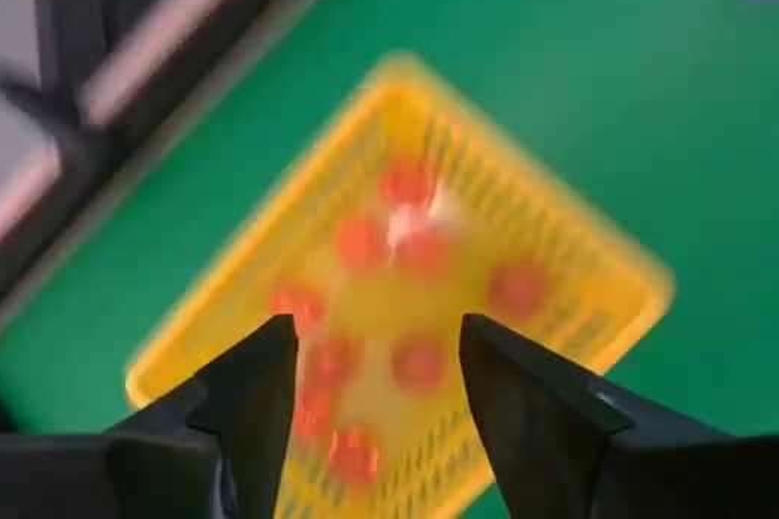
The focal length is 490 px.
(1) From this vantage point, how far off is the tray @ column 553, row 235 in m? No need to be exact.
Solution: The camera is 0.14 meters from the tray @ column 553, row 235.
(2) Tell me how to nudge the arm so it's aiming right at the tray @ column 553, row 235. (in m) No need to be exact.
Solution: Jog 0.06 meters right and 0.01 meters up.
